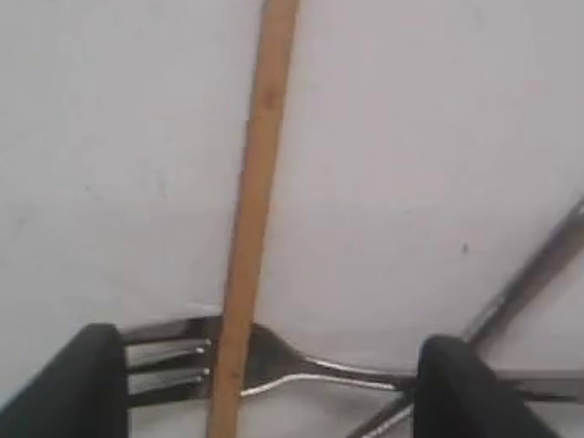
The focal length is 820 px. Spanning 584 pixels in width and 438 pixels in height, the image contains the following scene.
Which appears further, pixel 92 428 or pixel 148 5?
pixel 148 5

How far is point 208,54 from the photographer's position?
173 mm

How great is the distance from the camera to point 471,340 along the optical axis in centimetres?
20.0

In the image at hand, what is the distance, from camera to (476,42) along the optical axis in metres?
0.180

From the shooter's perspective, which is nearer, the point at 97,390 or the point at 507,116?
the point at 97,390

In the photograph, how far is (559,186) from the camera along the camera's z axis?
193mm

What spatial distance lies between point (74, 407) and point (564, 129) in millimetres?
132

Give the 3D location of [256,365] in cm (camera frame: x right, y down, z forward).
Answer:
(-0.8, 3.4, 19.0)

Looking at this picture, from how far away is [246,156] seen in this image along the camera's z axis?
0.177 m

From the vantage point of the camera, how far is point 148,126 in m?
0.176

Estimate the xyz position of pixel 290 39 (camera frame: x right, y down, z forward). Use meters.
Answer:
(0.000, -0.037, 0.170)

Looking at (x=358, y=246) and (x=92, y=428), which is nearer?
(x=92, y=428)

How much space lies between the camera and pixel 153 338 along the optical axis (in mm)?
185

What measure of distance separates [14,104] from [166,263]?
0.047 meters

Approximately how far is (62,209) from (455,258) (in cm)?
9.0

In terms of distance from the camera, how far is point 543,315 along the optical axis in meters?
0.201

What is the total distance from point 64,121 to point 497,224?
10.0cm

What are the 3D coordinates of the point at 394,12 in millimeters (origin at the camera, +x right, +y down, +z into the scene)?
(22, -44, 175)

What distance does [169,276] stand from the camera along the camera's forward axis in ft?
0.612

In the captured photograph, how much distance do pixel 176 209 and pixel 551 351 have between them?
0.322ft

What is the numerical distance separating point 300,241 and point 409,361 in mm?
42
